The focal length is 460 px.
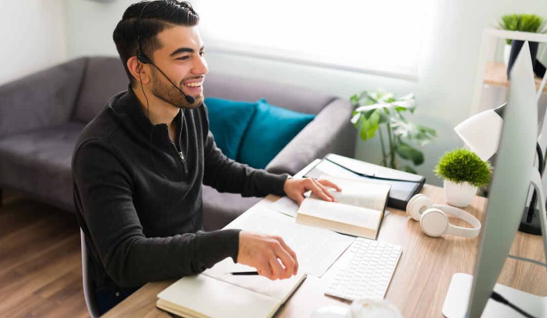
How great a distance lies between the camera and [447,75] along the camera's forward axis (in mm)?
2348

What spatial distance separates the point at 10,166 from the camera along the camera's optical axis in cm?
254

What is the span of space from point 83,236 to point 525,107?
1.04m

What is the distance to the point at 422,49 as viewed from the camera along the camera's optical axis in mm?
2381

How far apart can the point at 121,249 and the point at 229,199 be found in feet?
3.69

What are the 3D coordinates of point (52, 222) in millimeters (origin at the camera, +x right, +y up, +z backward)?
(-1271, -367, -2664)

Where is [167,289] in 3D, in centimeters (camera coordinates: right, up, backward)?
(-22, -27, -96)

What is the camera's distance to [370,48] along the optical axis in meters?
2.51

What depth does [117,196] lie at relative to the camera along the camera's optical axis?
3.50 feet

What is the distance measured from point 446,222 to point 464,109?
1.28 meters

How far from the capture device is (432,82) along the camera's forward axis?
7.86ft

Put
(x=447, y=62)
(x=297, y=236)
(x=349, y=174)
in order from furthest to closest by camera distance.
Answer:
(x=447, y=62) > (x=349, y=174) > (x=297, y=236)

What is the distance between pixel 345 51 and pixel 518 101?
2.00 meters

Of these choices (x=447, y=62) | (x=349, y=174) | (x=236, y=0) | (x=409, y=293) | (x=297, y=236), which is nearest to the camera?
(x=409, y=293)

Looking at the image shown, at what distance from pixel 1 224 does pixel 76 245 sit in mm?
520

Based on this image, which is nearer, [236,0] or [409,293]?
[409,293]

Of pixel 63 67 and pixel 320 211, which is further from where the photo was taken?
pixel 63 67

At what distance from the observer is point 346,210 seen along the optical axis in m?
1.32

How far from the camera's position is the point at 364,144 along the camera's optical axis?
8.79ft

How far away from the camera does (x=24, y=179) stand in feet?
8.24

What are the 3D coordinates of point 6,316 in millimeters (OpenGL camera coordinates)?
(-1092, -646, -1898)

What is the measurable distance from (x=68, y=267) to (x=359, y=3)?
2003mm

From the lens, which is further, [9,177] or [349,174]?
[9,177]
